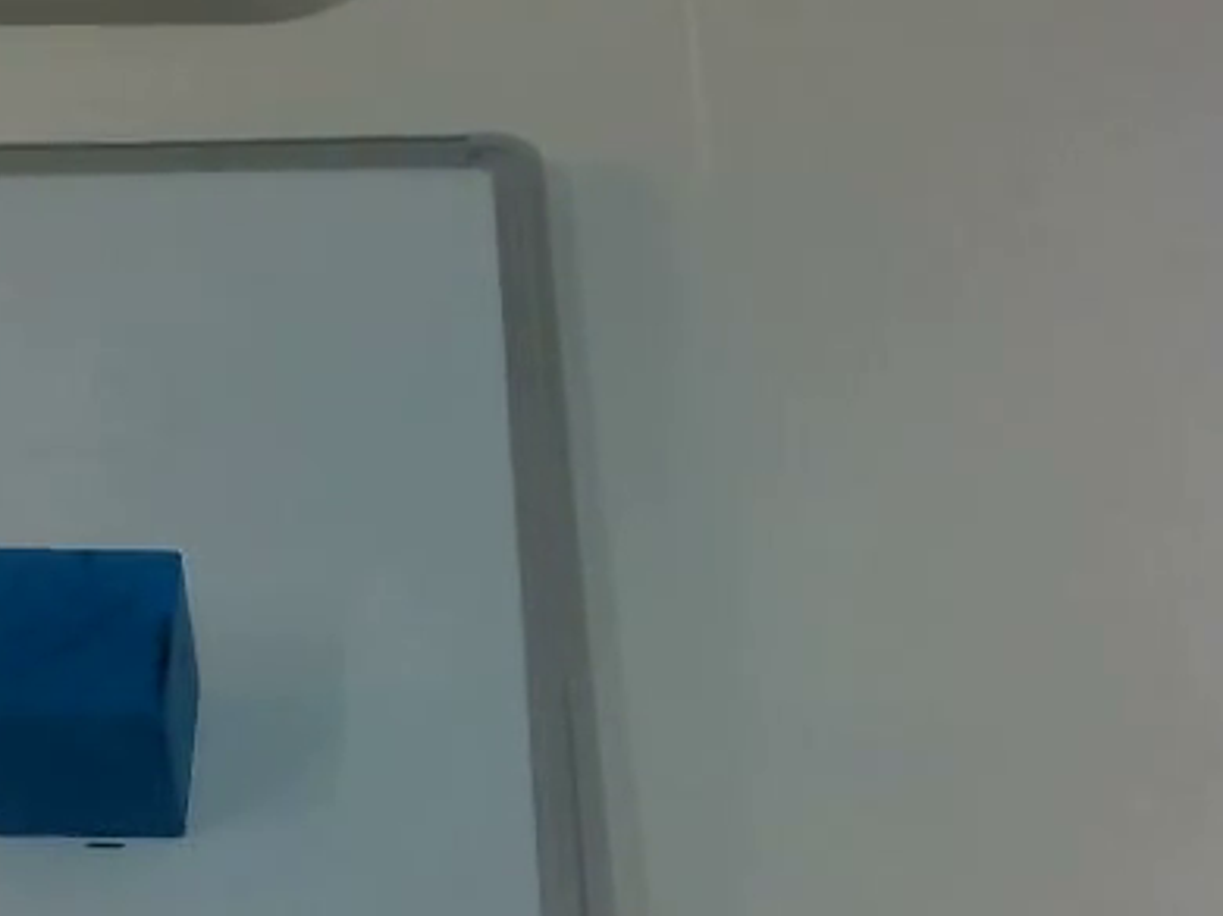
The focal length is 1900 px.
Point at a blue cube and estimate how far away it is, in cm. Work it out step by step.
Location: (79, 685)
Edge pixels: (73, 550), (73, 836)
Span in the image = 836 - 550 = 286 px
True span ≈ 6.6 cm
Depth = focal length * true span / span in the image = 1900 * 6.6 / 286 = 43.8 cm
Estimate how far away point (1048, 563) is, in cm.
50.1
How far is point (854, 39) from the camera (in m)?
0.662
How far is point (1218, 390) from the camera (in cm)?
54.1
